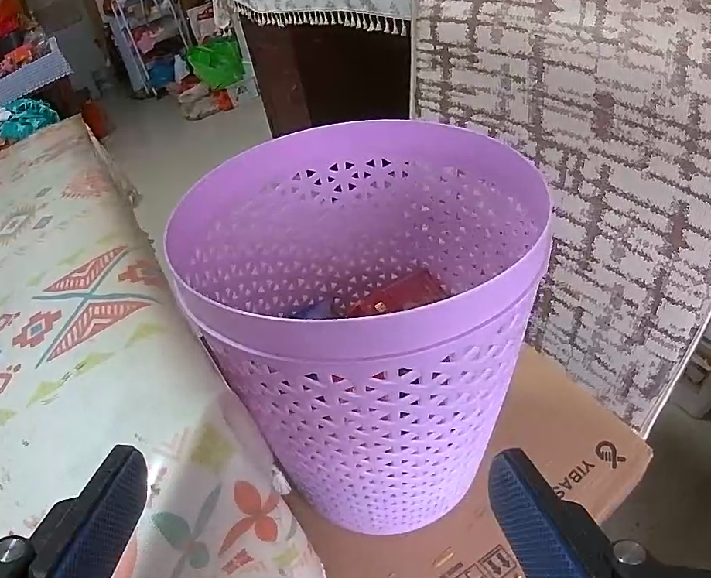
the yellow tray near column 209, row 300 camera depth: Yellow tray not visible.
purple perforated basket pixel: column 365, row 328
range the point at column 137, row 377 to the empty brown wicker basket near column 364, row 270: Not in this picture.
